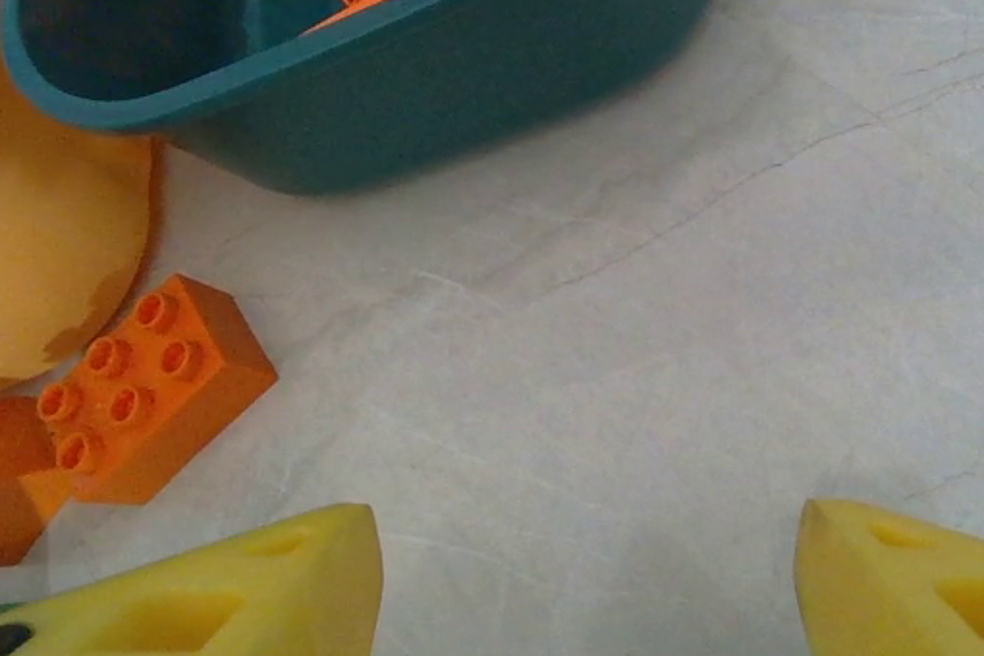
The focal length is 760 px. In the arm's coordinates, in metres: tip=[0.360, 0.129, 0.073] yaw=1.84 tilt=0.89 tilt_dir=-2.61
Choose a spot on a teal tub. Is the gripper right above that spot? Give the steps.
Teal tub: pixel (161, 10)
Going straight down, the gripper lands at: (681, 551)
Offset right in the picture ≈ -0.125 m
Offset up in the picture ≈ 0.135 m
Picture right, in the arm's axes = (cos(yaw), sin(yaw)) = (cos(1.84), sin(1.84)) = (-0.266, 0.964)
Picture up, in the arm's axes = (-sin(yaw), cos(yaw)) = (-0.964, -0.266)
Move = offset right × picture right + offset up × picture up = -0.125 × (-0.266, 0.964) + 0.135 × (-0.964, -0.266) = (-0.097, -0.156) m
Goal = tip + move = (0.360, 0.129) + (-0.097, -0.156) = (0.263, -0.027) m
Length of the move = √((-0.097)² + (-0.156)²) = 0.184 m
Lined up (within 0.02 m)? 0.184 ≥ 0.02, so no
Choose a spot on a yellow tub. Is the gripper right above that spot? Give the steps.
Yellow tub: pixel (56, 195)
Going straight down, the gripper lands at: (681, 551)
Offset right in the picture ≈ -0.135 m
Offset up in the picture ≈ 0.078 m
Picture right, in the arm's axes = (cos(yaw), sin(yaw)) = (cos(1.84), sin(1.84)) = (-0.266, 0.964)
Picture up, in the arm's axes = (-sin(yaw), cos(yaw)) = (-0.964, -0.266)
Move = offset right × picture right + offset up × picture up = -0.135 × (-0.266, 0.964) + 0.078 × (-0.964, -0.266) = (-0.039, -0.151) m
Goal = tip + move = (0.360, 0.129) + (-0.039, -0.151) = (0.321, -0.022) m
Length of the move = √((-0.039)² + (-0.151)²) = 0.156 m
Lined up (within 0.02 m)? 0.156 ≥ 0.02, so no
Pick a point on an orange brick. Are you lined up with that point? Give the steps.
Orange brick: pixel (161, 386)
Going straight down, the gripper lands at: (681, 551)
Offset right in the picture ≈ -0.116 m
Offset up in the picture ≈ 0.036 m
Picture right, in the arm's axes = (cos(yaw), sin(yaw)) = (cos(1.84), sin(1.84)) = (-0.266, 0.964)
Picture up, in the arm's axes = (-sin(yaw), cos(yaw)) = (-0.964, -0.266)
Move = offset right × picture right + offset up × picture up = -0.116 × (-0.266, 0.964) + 0.036 × (-0.964, -0.266) = (-0.004, -0.121) m
Goal = tip + move = (0.360, 0.129) + (-0.004, -0.121) = (0.356, 0.008) m
Length of the move = √((-0.004)² + (-0.121)²) = 0.121 m
Lined up (within 0.02 m)? 0.121 ≥ 0.02, so no
